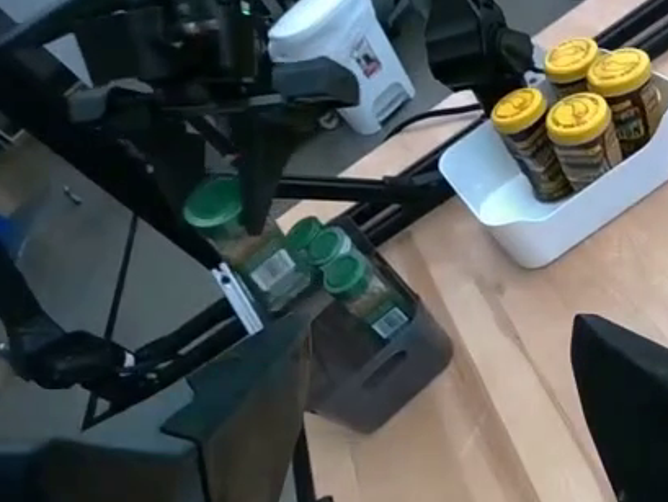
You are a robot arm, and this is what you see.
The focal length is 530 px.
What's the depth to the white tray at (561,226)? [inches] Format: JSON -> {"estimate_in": 17.3}
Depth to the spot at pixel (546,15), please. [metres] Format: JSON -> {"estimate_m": 2.221}
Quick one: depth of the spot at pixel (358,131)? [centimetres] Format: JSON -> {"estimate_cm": 257.5}
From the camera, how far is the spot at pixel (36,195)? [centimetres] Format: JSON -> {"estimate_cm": 459.3}
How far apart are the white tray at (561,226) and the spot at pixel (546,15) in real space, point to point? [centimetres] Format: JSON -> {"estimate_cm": 217.8}
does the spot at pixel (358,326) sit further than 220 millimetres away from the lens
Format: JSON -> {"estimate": true}
